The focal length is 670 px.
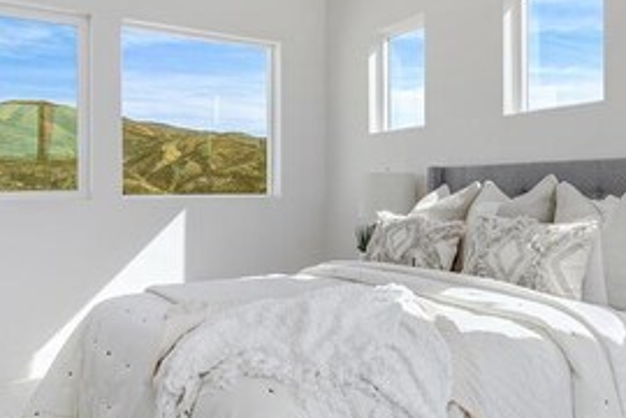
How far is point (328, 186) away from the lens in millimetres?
5044

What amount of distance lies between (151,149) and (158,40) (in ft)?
2.40

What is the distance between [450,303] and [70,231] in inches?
104

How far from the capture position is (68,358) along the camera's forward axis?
2458 mm

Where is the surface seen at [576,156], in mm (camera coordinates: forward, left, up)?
(3179, -1248, 253)

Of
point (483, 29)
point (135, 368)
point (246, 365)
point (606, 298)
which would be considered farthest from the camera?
point (483, 29)

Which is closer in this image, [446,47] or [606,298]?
[606,298]

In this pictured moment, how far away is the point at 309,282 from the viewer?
9.16 feet

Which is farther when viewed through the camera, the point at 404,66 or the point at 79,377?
the point at 404,66

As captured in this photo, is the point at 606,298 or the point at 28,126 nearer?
the point at 606,298

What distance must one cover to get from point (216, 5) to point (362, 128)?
1308 millimetres

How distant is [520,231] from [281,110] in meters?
2.66

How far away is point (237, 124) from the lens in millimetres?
4811

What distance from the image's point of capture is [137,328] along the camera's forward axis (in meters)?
2.11

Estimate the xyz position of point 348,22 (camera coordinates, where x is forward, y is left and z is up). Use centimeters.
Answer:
(479, -26, 135)

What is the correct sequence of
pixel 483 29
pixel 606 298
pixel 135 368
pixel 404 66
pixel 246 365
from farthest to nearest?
pixel 404 66, pixel 483 29, pixel 606 298, pixel 135 368, pixel 246 365

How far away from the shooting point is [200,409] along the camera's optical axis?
5.18 feet

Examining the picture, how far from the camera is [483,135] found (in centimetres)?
370

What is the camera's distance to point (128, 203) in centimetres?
423

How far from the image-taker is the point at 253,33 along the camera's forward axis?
4.70m

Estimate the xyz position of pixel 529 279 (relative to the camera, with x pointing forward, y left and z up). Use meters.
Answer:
(2.40, -0.77, -0.25)

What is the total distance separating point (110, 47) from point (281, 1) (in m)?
1.34

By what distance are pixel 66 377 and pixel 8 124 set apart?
208cm
